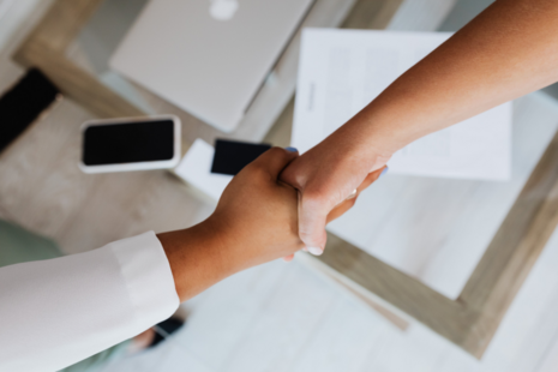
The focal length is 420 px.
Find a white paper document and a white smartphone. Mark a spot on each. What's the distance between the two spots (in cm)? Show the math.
White paper document: at (366, 77), depth ~ 57.4 cm
White smartphone: at (130, 144), depth ~ 59.1 cm
Offset across the image ~ 34.2 cm
Depth offset = 59.1 - 57.4 = 1.7 cm
Total distance = sqrt(offset across the image**2 + depth offset**2) = sqrt(34.2**2 + 1.7**2) = 34.2 cm
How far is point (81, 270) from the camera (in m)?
0.35
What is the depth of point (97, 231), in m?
0.79
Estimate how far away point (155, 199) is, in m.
0.79
